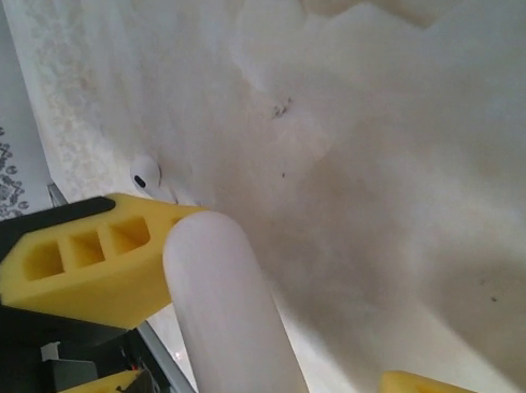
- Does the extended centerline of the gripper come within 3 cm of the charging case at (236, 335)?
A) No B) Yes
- B
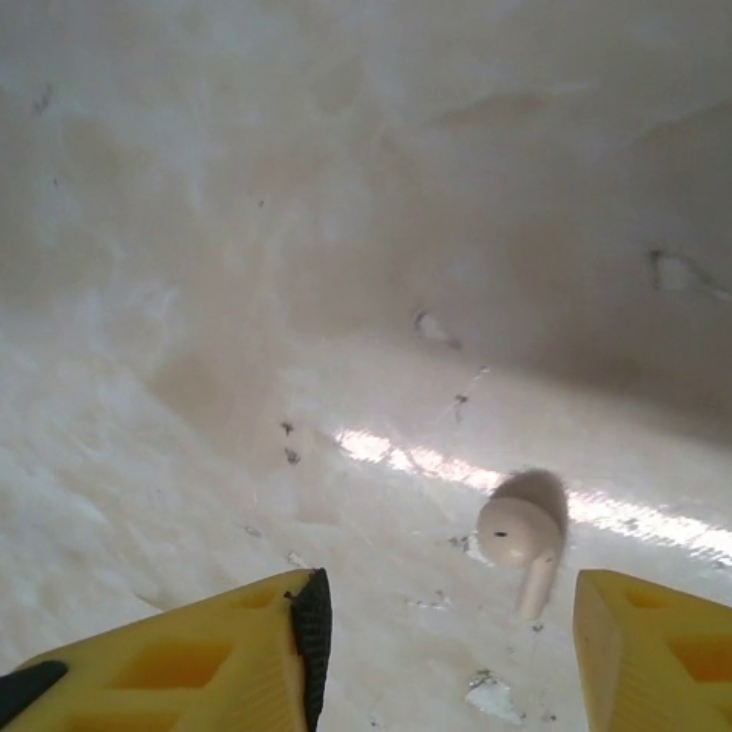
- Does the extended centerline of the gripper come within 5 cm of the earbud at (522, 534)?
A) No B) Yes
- B
